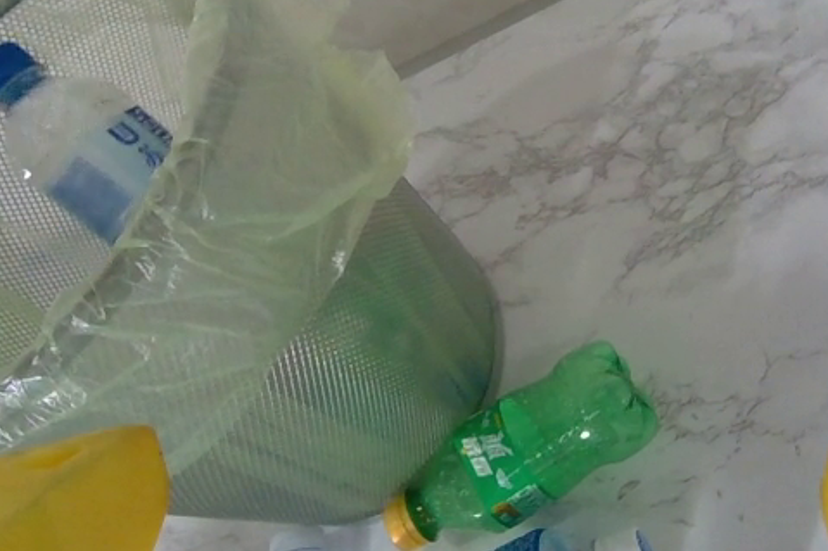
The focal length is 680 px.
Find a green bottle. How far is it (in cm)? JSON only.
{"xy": [522, 449], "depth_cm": 34.9}
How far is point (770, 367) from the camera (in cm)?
37.2
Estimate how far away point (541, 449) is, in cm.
34.8
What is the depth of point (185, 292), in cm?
20.2
